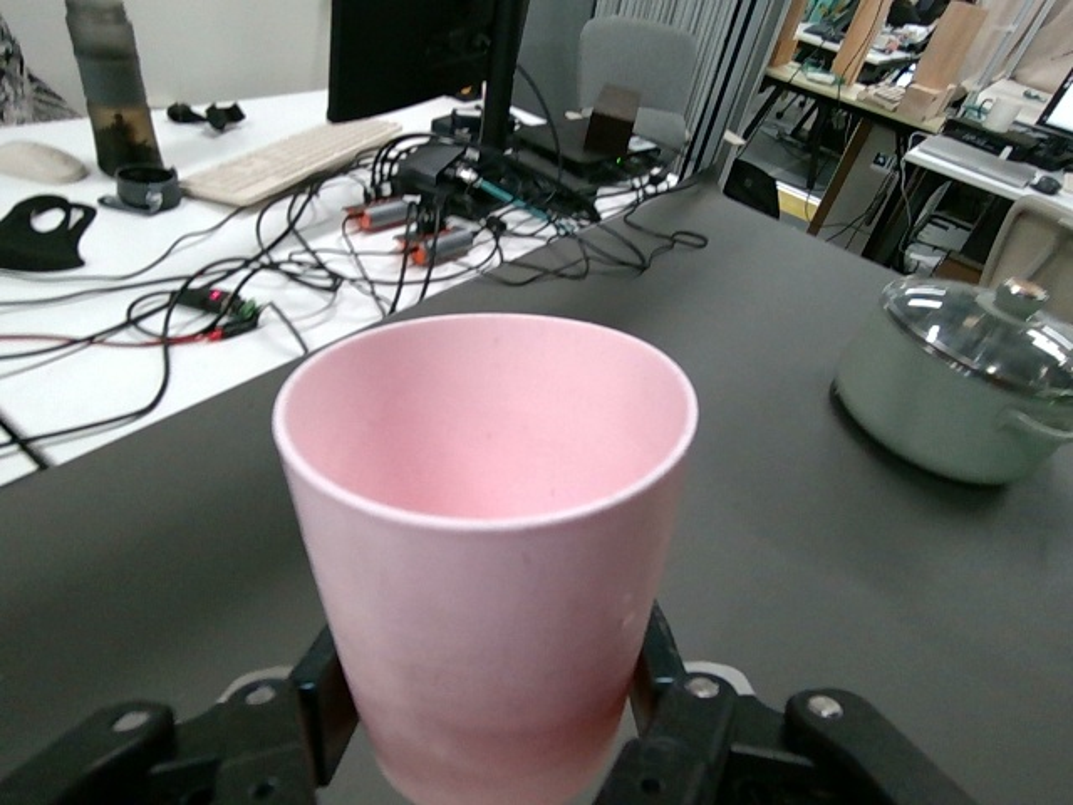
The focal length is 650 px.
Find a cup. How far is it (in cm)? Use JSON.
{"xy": [487, 462], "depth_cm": 15.5}
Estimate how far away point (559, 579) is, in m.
0.089
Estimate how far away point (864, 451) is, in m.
0.728
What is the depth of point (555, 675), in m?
0.103
